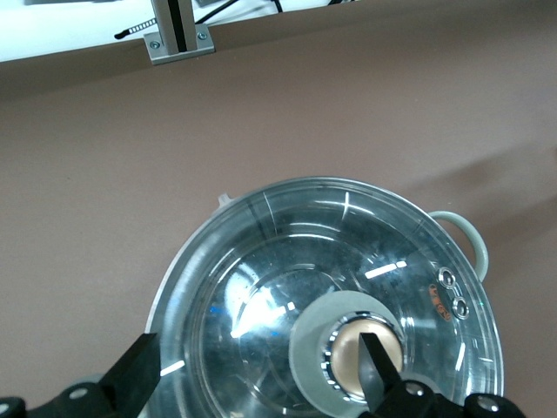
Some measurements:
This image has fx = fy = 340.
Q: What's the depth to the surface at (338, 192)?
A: 221 mm
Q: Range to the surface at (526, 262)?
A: 411 mm
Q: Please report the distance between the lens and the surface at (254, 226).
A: 221 mm
